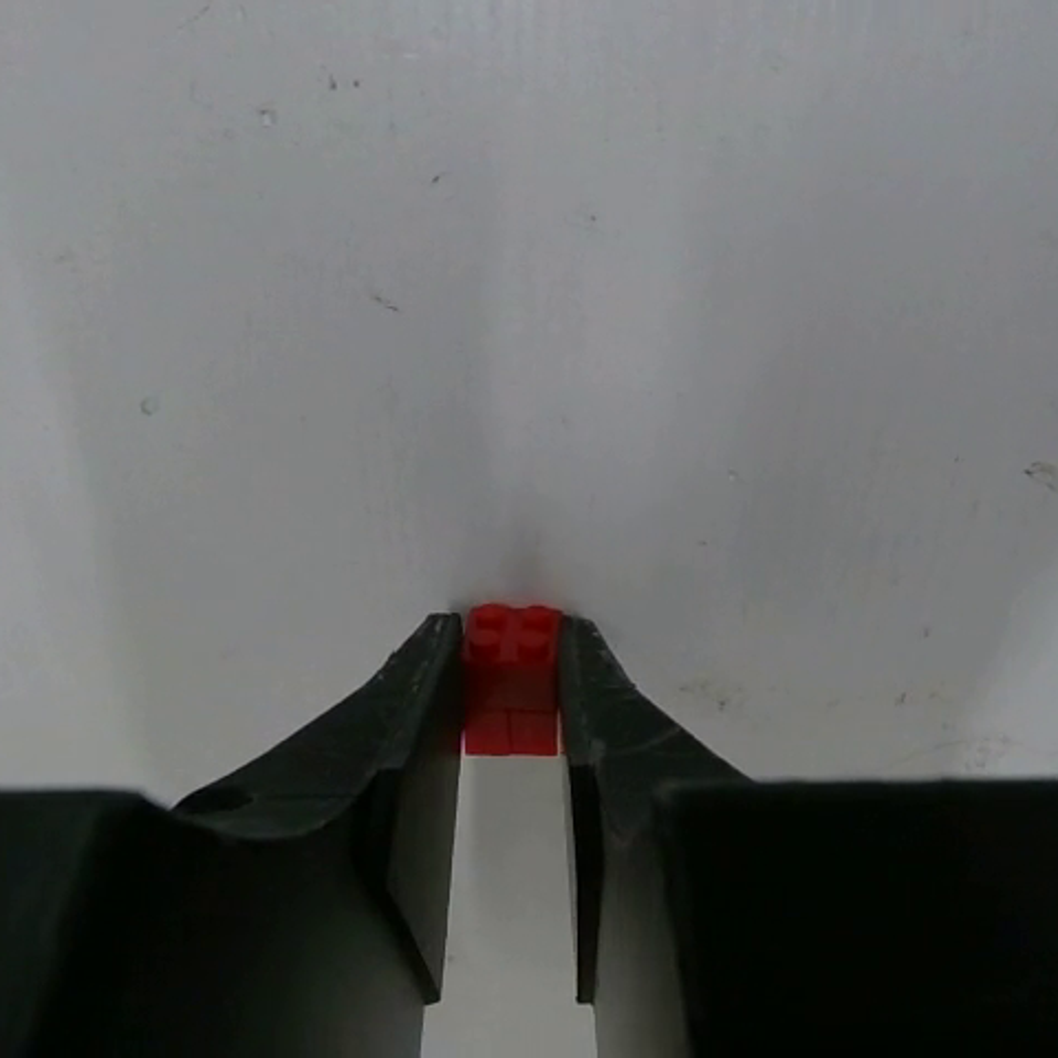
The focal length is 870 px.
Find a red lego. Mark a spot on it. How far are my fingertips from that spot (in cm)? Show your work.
Where the fingertips would meet: at (508, 635), depth ≈ 14.9 cm
Red lego: at (508, 649), depth ≈ 14.0 cm
Ahead = object depth − fingertip depth = 14.0 − 14.9 = -0.9 cm
Right of the fingertips ≈ 0.0 cm
Down from the fingertips ≈ 0.1 cm
Total distance = √(ahead² + right² + down²) = √((-0.9)² + 0.0² + 0.1²) = 0.9 cm
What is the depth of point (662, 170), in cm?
11.4
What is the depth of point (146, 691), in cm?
17.1
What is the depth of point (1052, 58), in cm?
10.2
